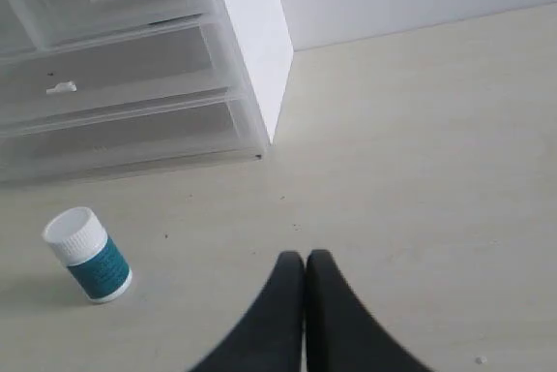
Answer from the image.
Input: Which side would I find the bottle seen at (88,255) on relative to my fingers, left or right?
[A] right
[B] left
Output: [B]
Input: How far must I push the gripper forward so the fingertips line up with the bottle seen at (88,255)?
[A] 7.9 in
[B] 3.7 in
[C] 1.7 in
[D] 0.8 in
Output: [A]
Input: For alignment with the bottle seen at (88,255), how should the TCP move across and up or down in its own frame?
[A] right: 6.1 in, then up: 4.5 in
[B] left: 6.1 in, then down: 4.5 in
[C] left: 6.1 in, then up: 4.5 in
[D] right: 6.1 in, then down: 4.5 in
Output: [B]
